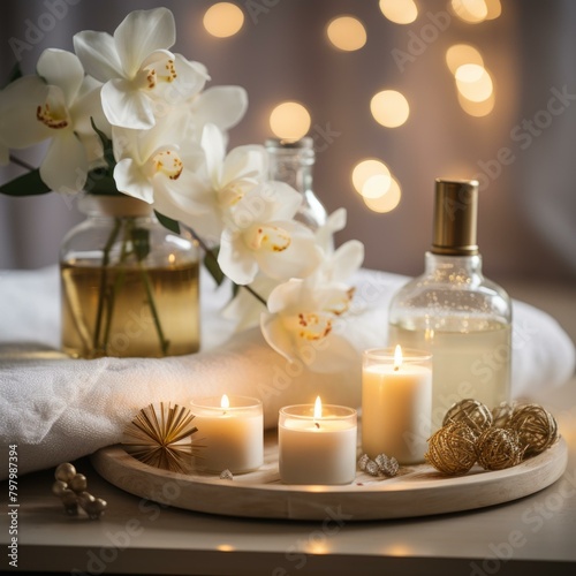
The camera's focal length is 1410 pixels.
**Along the viewing direction, how far away is the bottle with clear liquid at (456, 310)?
A: 106 cm B: 210 cm C: 54 cm D: 416 cm**
A

**Now find how far the lit candle at (396, 403) is from the gold straw star ornament at (161, 437).
A: 17 cm B: 30 cm C: 54 cm D: 97 cm**
A

**Find the depth of the lit candle at (396, 403).
A: 170 cm B: 58 cm C: 99 cm D: 34 cm**
C

**Let me know the depth of the glass vase at (127, 283).
A: 959 cm B: 110 cm C: 227 cm D: 467 cm**
B

**Range to the spot at (161, 389)?
A: 101 cm B: 206 cm**
A

**What's the distance to the gold straw star ornament at (161, 437) from the camera position?
A: 292 cm B: 97 cm C: 56 cm D: 168 cm**
B

